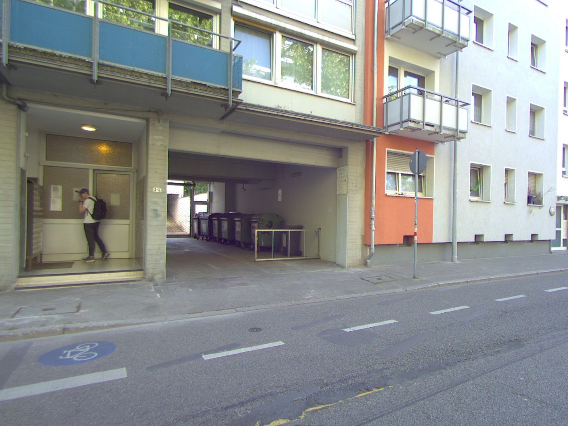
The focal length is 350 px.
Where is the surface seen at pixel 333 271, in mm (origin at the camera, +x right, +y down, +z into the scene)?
(1323, 1492, 9139)

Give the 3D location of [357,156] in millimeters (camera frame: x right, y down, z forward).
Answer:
(2150, -1592, 10100)

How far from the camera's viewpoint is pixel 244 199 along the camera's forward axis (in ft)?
58.5

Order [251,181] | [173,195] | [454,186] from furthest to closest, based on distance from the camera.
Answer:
[173,195] → [251,181] → [454,186]

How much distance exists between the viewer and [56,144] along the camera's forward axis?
9095 mm

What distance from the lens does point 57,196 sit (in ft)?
29.8

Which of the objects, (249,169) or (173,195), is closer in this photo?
(249,169)

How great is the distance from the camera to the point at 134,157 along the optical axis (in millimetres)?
9814

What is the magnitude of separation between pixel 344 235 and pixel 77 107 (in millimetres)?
6923

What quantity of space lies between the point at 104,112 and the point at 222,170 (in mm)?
6306

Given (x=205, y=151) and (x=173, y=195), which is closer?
(x=205, y=151)

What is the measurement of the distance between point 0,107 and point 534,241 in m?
18.1

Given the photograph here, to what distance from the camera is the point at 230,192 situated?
770 inches

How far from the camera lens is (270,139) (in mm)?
9468

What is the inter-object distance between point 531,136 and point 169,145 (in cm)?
1436

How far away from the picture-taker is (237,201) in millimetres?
18776

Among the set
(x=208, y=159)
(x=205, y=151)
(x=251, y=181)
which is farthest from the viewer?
(x=251, y=181)

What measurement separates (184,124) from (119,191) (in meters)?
2.85

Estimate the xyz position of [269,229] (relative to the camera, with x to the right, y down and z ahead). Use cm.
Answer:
(-51, 61, 1331)

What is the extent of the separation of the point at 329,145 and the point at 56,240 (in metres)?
7.55

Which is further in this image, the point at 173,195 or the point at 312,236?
the point at 173,195

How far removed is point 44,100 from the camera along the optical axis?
22.3 feet

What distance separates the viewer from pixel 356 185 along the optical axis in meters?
10.1
